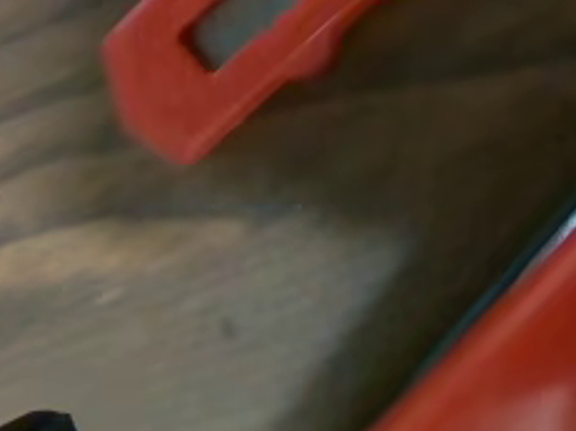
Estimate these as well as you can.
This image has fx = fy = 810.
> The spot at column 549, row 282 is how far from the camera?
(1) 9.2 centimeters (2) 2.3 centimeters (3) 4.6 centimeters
(1) 9.2 centimeters
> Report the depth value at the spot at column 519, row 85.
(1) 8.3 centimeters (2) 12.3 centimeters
(2) 12.3 centimeters
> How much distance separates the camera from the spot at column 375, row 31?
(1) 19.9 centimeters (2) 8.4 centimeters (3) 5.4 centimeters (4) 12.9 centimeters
(4) 12.9 centimeters
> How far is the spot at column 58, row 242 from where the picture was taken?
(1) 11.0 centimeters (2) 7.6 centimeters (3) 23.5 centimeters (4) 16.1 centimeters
(4) 16.1 centimeters
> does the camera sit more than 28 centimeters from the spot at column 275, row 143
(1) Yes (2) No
(2) No
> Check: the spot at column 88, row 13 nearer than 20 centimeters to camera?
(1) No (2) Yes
(2) Yes
